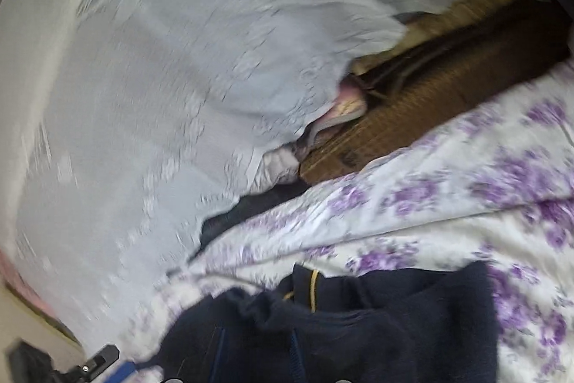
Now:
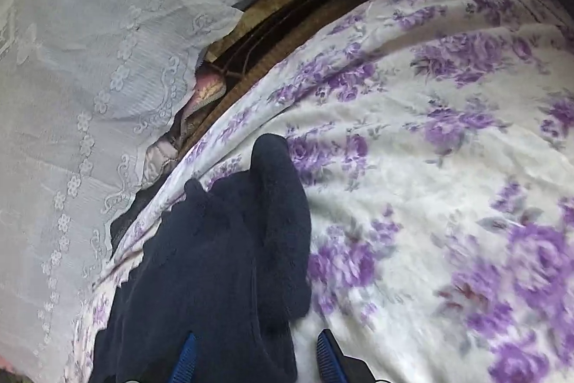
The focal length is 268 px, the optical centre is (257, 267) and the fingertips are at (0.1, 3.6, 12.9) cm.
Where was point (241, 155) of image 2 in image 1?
[418, 244]
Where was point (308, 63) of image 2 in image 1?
[516, 159]
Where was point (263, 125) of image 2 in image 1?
[455, 221]
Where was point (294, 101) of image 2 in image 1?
[498, 210]
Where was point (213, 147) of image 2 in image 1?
[379, 212]
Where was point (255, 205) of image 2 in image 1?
[432, 338]
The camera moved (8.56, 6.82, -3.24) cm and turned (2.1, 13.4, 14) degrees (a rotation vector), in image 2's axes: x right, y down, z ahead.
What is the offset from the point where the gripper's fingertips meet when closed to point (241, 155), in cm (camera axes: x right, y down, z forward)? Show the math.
In image 1: (418, 244)
Lens distortion: too large to triangulate
Estimated depth ≈ 22.6 cm
Right of the camera ≈ -1.5 cm
Down from the camera ≈ -10.1 cm
Offset = (right, down, depth) - fingertips = (-1.5, -10.1, 22.6) - (0.1, 3.6, 12.9) = (-1.6, -13.7, 9.7) cm
Is that point where the fingertips would close? no
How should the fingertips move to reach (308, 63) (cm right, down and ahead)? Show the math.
In image 1: (516, 159)
Lens distortion: too large to triangulate
Estimated depth ≈ 18.3 cm
Right of the camera ≈ 4.5 cm
Down from the camera ≈ -18.1 cm
Offset = (right, down, depth) - fingertips = (4.5, -18.1, 18.3) - (0.1, 3.6, 12.9) = (4.4, -21.7, 5.4) cm
Is that point where the fingertips would close? no
